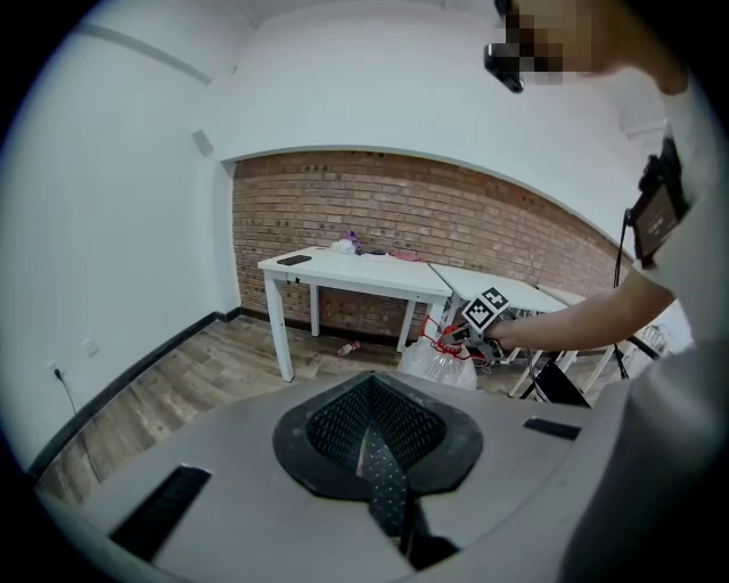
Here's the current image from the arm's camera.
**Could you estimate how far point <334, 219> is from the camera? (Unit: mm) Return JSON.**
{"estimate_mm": 1114}

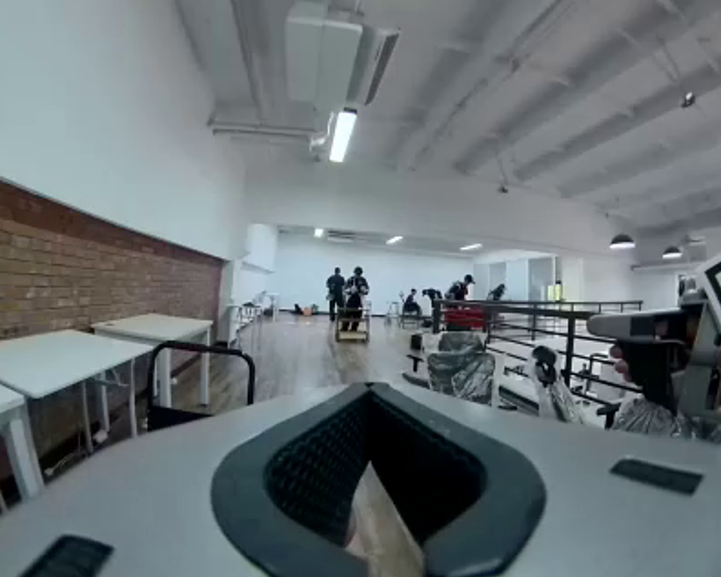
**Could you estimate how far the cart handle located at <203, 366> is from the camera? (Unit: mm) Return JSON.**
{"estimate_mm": 2146}

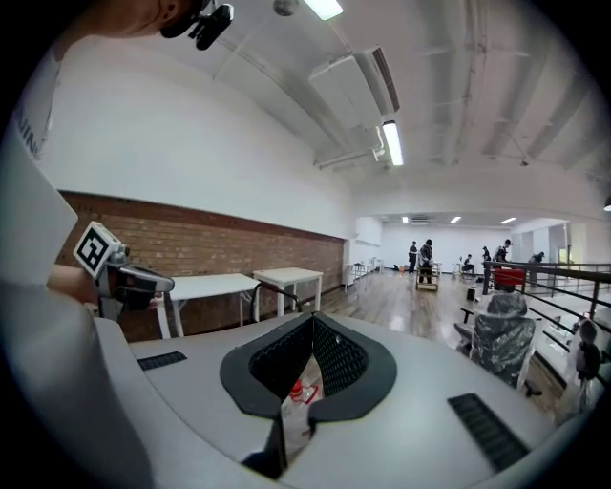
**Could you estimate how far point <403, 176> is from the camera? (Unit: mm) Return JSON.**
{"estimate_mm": 3122}

